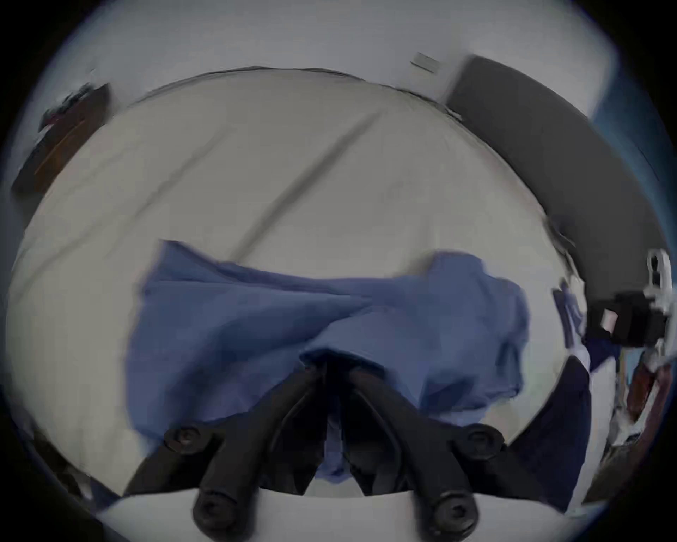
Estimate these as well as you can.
Operator: does pixel (336, 117) sit further than 300 millimeters away from the lens
(yes/no)
Robot: Yes.
Operator: Seen from the camera, which is farther off, pixel (393, 200) or pixel (439, 379)? Tell me briefly.
Robot: That's pixel (393, 200).
Operator: Which is the far one, pixel (345, 107) or pixel (175, 333)? Tell me briefly.
Robot: Pixel (345, 107) sits farther back.
Operator: Which is nearest the camera out of pixel (488, 389) and pixel (476, 163)? Tell me briefly.
Robot: Pixel (488, 389) is the nearer one.
Operator: Between pixel (476, 163) and pixel (345, 107), what's the distance? (in millimeters) Tell me briefly.
Robot: Just about 406 millimeters.
